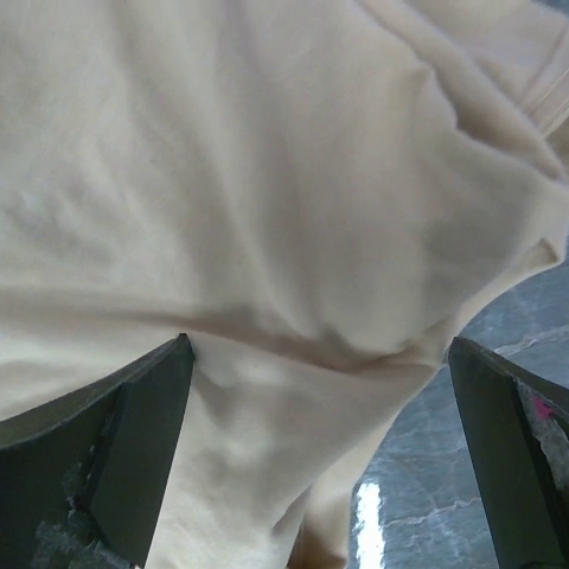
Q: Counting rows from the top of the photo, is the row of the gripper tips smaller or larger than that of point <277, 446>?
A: Smaller
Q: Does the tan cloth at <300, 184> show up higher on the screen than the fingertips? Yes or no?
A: Yes
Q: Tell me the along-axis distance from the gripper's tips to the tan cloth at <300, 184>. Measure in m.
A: About 0.051 m
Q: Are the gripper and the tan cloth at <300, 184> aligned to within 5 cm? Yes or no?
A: Yes
